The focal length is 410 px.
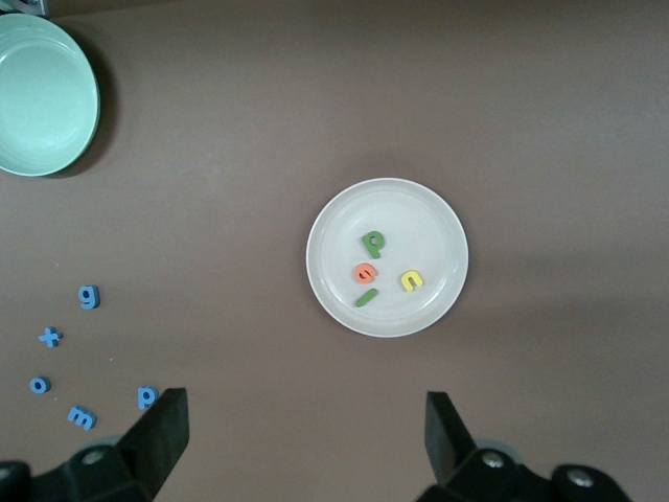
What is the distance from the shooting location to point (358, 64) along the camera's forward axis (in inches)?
19.39

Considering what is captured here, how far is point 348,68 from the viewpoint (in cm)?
49.4

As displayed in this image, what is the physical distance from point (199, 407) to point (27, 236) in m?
0.345

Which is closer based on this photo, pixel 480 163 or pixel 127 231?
pixel 480 163

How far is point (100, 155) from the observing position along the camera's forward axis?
54.2 cm

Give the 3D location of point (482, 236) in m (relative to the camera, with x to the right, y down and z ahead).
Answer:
(0.182, -0.020, 0.505)

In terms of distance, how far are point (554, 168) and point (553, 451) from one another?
369mm

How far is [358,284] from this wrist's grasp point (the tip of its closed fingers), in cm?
36.4

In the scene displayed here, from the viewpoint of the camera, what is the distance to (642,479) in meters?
0.524

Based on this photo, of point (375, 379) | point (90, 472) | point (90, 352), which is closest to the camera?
point (90, 472)

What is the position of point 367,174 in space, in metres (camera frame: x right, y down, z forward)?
(0.038, -0.099, 0.510)

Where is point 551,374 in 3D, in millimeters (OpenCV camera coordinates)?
(277, 158, 519)

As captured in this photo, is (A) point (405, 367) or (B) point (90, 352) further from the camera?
(B) point (90, 352)

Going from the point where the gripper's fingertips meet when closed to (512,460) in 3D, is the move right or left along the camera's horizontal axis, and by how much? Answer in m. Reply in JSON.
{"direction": "right", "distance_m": 0.057}

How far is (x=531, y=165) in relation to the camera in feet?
1.601

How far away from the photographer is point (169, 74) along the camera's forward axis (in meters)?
0.518

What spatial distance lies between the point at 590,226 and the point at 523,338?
0.161 meters

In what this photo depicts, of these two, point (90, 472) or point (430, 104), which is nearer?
point (90, 472)

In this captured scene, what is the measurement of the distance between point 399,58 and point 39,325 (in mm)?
625

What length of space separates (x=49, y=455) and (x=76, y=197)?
15.81 inches

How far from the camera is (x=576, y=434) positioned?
52.6 centimetres

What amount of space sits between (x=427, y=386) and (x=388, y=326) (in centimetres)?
10.3

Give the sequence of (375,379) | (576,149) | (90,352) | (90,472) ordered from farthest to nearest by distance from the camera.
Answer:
(90,352)
(375,379)
(576,149)
(90,472)

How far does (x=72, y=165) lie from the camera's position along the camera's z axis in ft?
1.800

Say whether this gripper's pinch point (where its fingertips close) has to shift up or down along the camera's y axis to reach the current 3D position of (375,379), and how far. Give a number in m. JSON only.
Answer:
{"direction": "down", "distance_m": 0.111}

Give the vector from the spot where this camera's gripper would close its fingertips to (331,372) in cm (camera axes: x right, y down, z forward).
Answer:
(0.4, 10.4, 38.8)

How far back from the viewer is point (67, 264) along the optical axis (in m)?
0.570
